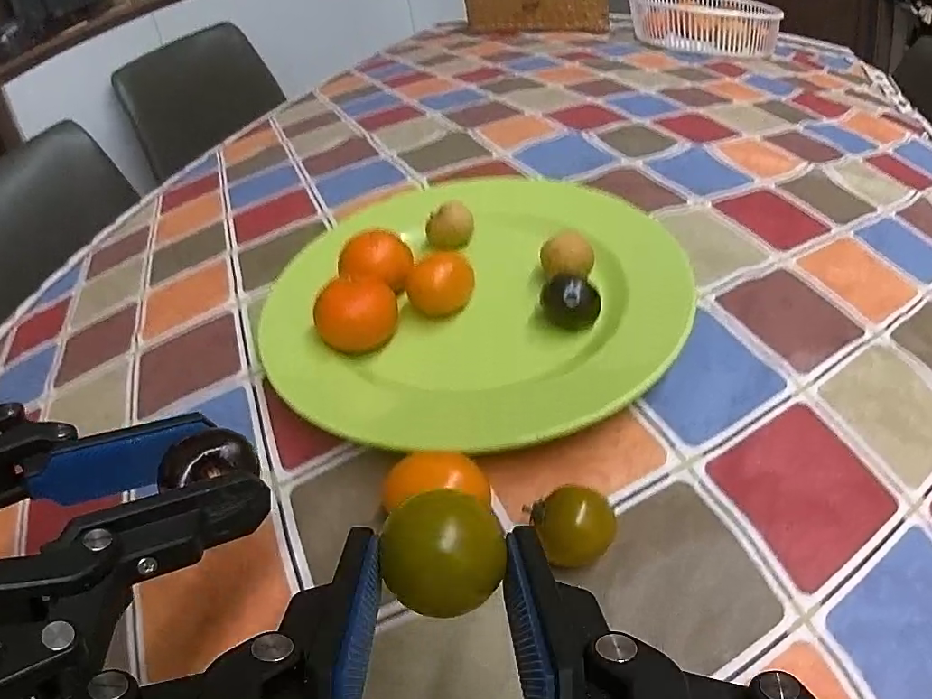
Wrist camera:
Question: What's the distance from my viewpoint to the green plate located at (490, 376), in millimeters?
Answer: 248 millimeters.

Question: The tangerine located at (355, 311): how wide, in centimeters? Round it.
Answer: 4 centimeters.

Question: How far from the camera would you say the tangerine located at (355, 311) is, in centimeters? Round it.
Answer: 25 centimeters.

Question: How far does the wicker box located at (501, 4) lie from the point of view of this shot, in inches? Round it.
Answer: 32 inches.

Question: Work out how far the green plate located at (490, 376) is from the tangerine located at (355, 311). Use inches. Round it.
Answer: 3 inches.

